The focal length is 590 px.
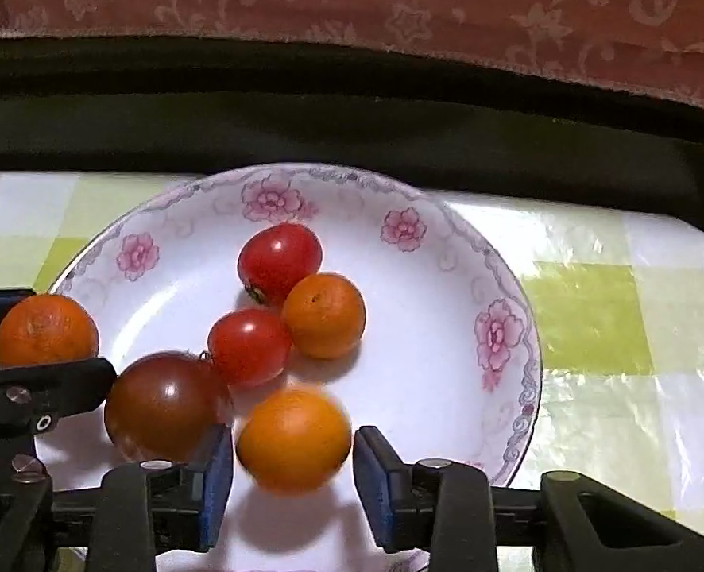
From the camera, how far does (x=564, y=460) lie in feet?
0.641

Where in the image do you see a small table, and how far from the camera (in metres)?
(650, 309), 0.233 metres

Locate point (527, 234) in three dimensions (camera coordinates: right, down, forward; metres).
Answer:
(0.081, -0.023, 0.261)

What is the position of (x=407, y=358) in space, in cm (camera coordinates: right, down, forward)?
(2.1, 2.7, 21.7)

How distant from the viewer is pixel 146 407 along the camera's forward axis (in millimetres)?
167

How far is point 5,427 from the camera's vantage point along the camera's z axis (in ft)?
0.387

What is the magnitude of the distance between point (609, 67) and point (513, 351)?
5.63 inches

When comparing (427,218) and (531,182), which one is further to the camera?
(531,182)

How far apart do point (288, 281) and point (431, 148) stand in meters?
0.099

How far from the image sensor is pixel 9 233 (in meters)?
0.272

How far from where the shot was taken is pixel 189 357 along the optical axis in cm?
18.2

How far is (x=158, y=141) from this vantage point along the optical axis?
285mm

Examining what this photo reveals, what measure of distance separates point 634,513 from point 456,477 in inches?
1.33

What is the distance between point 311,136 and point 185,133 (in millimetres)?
65

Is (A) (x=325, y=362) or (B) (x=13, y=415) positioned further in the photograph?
(A) (x=325, y=362)

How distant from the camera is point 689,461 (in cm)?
18.8

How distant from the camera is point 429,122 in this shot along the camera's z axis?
0.260m

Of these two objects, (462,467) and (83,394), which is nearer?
(462,467)
